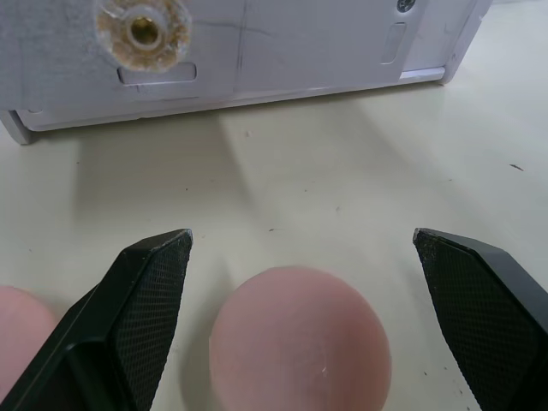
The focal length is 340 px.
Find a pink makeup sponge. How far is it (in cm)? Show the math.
Position in the image: (300, 337)
Endpoints: (210, 338), (387, 338)
Size in pixels = 387 - 210 = 177 px
True size ≈ 5.3 cm
Depth = focal length × true size / size in pixels = 340 × 5.3 / 177 = 10.2 cm
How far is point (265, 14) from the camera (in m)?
0.160
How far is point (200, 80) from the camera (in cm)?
17.3
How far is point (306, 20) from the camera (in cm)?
17.1
